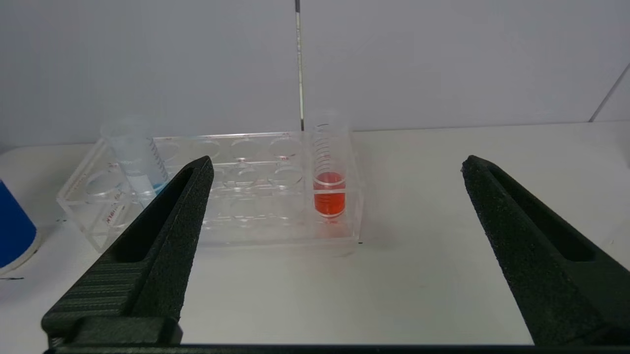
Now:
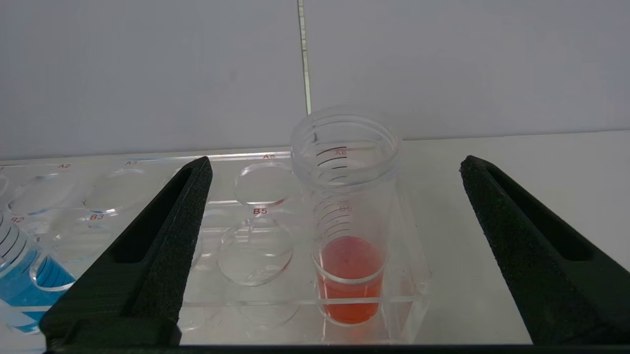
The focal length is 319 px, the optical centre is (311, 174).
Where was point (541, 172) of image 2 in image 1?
[450, 151]
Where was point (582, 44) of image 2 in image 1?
[469, 71]
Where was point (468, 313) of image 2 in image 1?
[396, 225]
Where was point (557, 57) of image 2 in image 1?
[455, 79]
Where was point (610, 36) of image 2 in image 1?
[483, 68]
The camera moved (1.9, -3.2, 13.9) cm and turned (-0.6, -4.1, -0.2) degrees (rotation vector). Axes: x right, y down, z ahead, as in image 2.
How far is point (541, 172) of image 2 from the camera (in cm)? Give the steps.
Match in image 1: (450, 151)
Lens distortion: small
With the camera's turn undone = (450, 151) rotated by (0.6, 4.1, 0.2) degrees = (478, 147)
Shift in x = 478 - 541 = -63 px
Pixels from centre = 478 - 311 = 167 px
Depth = (focal length · move right - pixels from centre · move ahead) / shift = (319 · 1.9 - 167 · 13.9) / (-63) = (606.1 - 2321.3) / (-63) = -1715.2 / (-63) = 27.2 cm
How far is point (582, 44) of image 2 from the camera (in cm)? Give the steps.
Match in image 1: (469, 71)
Lens distortion: small
With the camera's turn undone = (469, 71) rotated by (0.6, 4.1, 0.2) degrees = (500, 64)
Shift in x = 500 - 582 = -82 px
Pixels from centre = 500 - 311 = 189 px
Depth = (focal length · move right - pixels from centre · move ahead) / shift = (319 · 1.9 - 189 · 13.9) / (-82) = (606.1 - 2627.1) / (-82) = -2021 / (-82) = 24.6 cm
